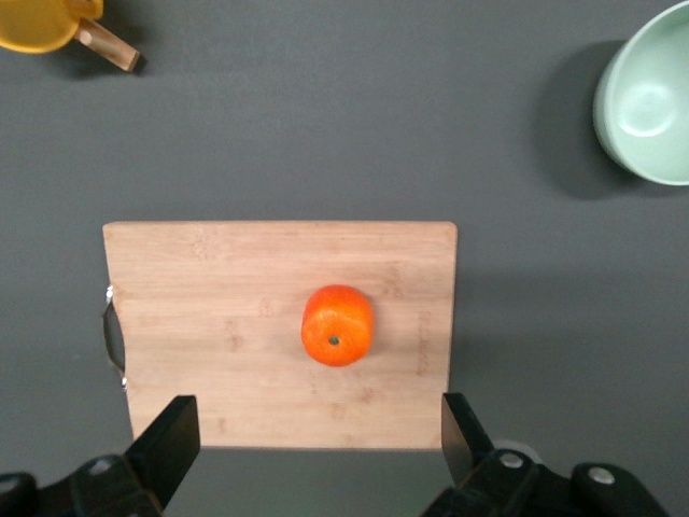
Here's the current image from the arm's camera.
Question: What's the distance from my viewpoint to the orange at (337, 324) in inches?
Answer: 13.8 inches.

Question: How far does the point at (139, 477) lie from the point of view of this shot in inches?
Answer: 4.3 inches.

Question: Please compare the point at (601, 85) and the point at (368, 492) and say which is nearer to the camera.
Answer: The point at (601, 85).

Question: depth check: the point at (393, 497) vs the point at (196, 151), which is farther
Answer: The point at (393, 497).

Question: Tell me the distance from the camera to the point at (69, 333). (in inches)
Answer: 16.9 inches.

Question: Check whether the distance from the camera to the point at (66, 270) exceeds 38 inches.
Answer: No.

